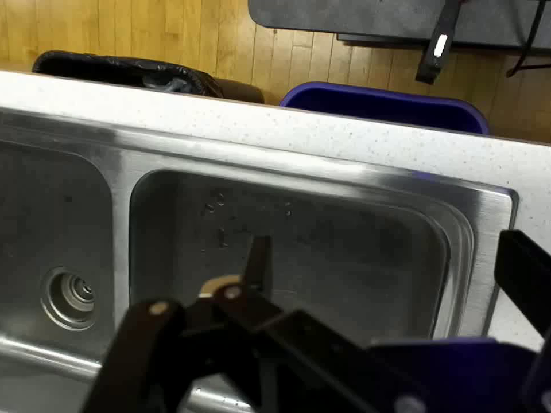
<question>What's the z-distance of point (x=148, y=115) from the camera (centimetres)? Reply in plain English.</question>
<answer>The depth of point (x=148, y=115) is 46.1 cm.</answer>
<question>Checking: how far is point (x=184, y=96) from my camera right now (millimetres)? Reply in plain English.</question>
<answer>From the viewpoint of this photo, point (x=184, y=96) is 444 mm away.</answer>
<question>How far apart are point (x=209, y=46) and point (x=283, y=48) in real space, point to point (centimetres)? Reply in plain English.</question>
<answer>A straight line from point (x=209, y=46) to point (x=283, y=48) would be 24.8 cm long.</answer>
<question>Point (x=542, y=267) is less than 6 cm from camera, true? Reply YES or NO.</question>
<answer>NO</answer>
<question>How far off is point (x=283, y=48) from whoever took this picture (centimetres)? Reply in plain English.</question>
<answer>Point (x=283, y=48) lies at roughly 132.0 cm from the camera.</answer>
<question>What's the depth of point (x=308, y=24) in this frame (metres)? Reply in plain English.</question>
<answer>From where the picture was taken, point (x=308, y=24) is about 0.487 m away.</answer>
